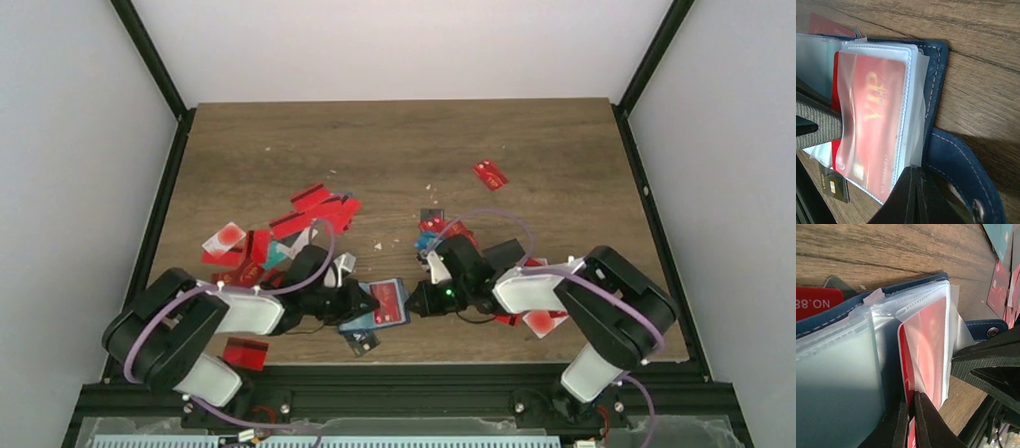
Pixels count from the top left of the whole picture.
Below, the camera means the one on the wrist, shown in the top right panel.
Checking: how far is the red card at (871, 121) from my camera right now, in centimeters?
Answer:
10.5 centimeters from the camera.
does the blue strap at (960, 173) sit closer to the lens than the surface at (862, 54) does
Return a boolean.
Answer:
true
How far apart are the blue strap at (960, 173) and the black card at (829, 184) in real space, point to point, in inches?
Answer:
5.7 inches
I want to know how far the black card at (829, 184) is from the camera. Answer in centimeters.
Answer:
I'd estimate 17.7 centimeters.
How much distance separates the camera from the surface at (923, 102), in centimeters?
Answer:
Depth: 9.0 centimeters.
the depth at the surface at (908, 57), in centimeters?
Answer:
About 8.4 centimeters from the camera.
